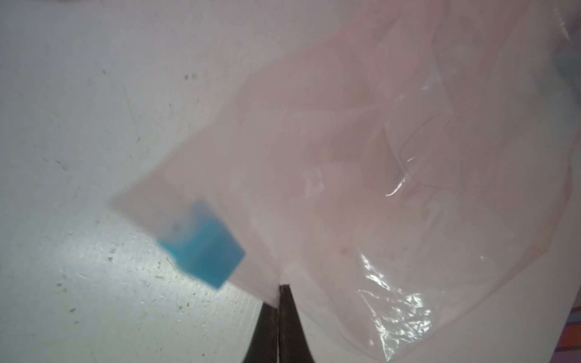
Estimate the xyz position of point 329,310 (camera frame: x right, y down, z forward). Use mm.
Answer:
(46, 111, 186)

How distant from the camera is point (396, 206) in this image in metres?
0.187

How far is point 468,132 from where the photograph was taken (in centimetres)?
19.3

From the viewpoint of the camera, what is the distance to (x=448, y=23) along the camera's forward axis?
0.180 m

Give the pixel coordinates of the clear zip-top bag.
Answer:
(362, 157)

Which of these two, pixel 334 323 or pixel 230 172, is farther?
pixel 334 323

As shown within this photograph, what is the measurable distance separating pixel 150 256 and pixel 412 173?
0.232 m

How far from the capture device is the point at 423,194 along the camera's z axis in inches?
7.53

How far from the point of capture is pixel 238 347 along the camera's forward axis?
6.94 inches

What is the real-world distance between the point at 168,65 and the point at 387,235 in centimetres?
22.3

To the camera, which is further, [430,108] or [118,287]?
[430,108]

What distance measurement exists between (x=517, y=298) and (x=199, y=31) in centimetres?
40.0

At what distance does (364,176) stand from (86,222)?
8.61 inches

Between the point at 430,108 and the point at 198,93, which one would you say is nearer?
the point at 198,93

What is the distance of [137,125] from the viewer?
0.145 meters

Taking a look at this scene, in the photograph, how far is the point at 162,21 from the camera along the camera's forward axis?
14.2cm

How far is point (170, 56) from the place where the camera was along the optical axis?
0.474ft

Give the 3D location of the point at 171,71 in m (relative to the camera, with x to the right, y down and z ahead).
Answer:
(-0.077, -0.073, 0.146)
